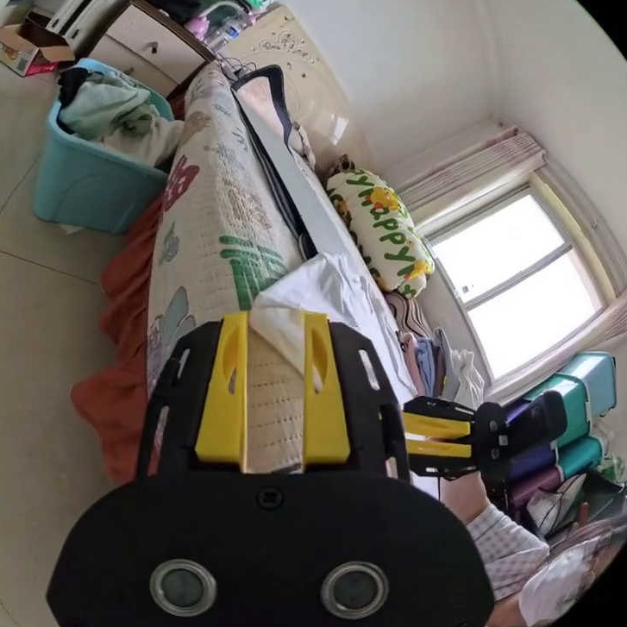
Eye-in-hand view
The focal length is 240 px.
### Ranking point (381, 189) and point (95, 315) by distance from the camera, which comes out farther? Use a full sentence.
Between point (381, 189) and point (95, 315), the one lying at greater depth is point (381, 189).

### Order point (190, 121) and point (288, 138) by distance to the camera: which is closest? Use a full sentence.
In the depth comparison of point (190, 121) and point (288, 138), the closer one is point (190, 121).

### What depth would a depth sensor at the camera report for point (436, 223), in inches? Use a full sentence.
From the viewpoint of this photo, point (436, 223) is 86.5 in away.

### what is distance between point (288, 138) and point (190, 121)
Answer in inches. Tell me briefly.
Straight-line distance, point (288, 138) to point (190, 121): 44.0 in.

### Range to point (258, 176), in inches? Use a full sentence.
From the lens, point (258, 176) is about 15.4 in away.

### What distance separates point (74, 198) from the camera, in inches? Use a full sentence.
Measured from the camera, point (74, 198) is 13.2 in away.

